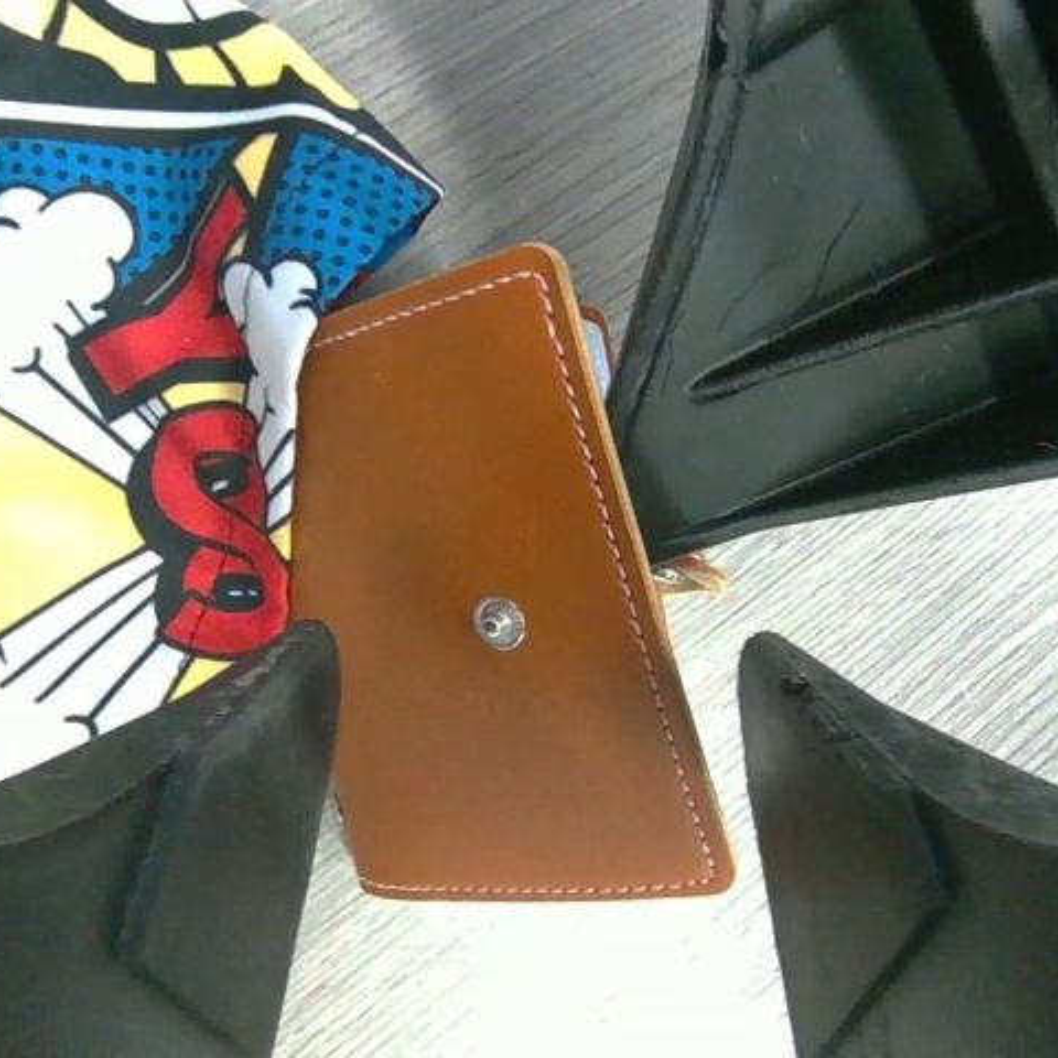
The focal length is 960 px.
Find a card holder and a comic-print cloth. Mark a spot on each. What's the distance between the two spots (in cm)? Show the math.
Card holder: at (521, 770), depth ≈ 15.6 cm
Comic-print cloth: at (3, 219), depth ≈ 16.5 cm
Difference across the image ≈ 13.1 cm
Depth difference = 16.5 - 15.6 = 0.9 cm
Total distance = √(difference across the image² + depth difference²) = √(13.1² + 0.9²) = 13.1 cm
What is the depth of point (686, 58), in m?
0.208
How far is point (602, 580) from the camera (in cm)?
13.9
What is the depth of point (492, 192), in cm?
19.7
